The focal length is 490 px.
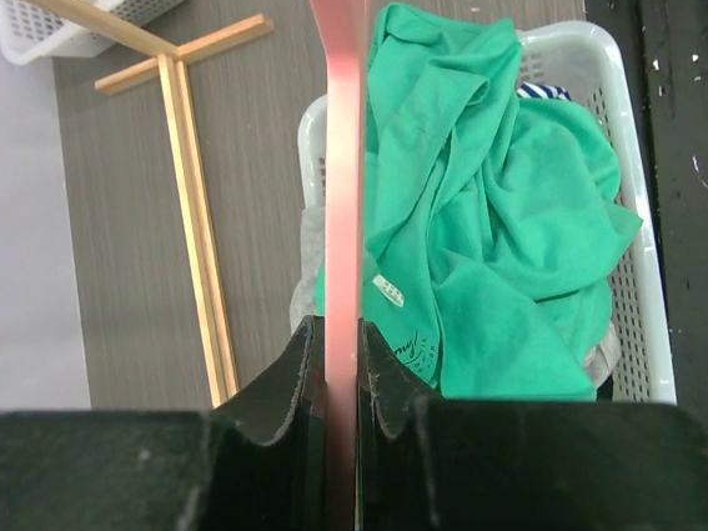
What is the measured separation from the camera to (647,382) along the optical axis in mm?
359

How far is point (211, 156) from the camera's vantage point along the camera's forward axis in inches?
24.08

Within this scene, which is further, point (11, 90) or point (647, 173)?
point (11, 90)

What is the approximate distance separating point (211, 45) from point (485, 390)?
51.9 cm

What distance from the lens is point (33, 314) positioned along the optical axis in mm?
657

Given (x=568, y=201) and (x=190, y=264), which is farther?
(x=190, y=264)

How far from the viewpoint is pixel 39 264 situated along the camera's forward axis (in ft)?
2.198

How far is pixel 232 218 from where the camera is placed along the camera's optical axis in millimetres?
604

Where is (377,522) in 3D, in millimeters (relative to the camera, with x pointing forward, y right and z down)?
(64, 3, 34)

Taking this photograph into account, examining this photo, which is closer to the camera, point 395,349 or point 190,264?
point 395,349

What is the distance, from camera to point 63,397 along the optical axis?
0.684 metres

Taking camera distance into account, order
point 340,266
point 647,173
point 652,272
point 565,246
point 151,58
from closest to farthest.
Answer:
point 340,266 → point 565,246 → point 652,272 → point 647,173 → point 151,58

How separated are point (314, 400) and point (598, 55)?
36.4 cm

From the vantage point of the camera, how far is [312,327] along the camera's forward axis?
13.1 cm

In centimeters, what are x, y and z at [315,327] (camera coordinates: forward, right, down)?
(13.2, -1.0, 1.7)

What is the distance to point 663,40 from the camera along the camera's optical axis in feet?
1.387

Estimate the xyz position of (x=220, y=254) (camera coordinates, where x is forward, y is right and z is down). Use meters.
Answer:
(0.614, -0.168, -0.014)

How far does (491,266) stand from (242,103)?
0.424 metres

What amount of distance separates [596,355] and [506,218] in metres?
0.155

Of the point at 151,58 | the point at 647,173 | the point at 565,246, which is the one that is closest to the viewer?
the point at 565,246

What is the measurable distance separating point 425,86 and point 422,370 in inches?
7.76

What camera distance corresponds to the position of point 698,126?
415mm

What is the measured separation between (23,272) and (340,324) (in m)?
0.703
